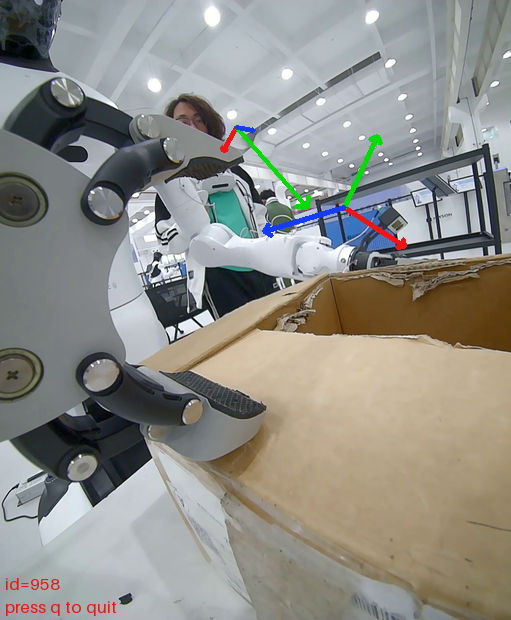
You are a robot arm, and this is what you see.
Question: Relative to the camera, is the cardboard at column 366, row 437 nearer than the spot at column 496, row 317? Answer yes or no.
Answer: Yes.

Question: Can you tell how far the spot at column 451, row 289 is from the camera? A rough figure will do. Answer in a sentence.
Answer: The estimated depth of the spot at column 451, row 289 from the camera is 0.26 m.

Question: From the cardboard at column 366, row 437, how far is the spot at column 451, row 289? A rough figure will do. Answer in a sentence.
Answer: From the cardboard at column 366, row 437 to the spot at column 451, row 289 it is 0.24 m.

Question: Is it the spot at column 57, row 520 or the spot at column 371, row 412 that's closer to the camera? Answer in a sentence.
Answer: The nearer to the camera, of the spot at column 57, row 520 and the spot at column 371, row 412, is the spot at column 371, row 412.

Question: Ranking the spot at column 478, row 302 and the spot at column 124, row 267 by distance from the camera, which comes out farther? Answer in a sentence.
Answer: Between the spot at column 478, row 302 and the spot at column 124, row 267, the object deeper in the scene is the spot at column 124, row 267.

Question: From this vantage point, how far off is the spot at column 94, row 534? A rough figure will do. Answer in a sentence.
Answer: From where the picture was taken, the spot at column 94, row 534 is about 0.21 m away.

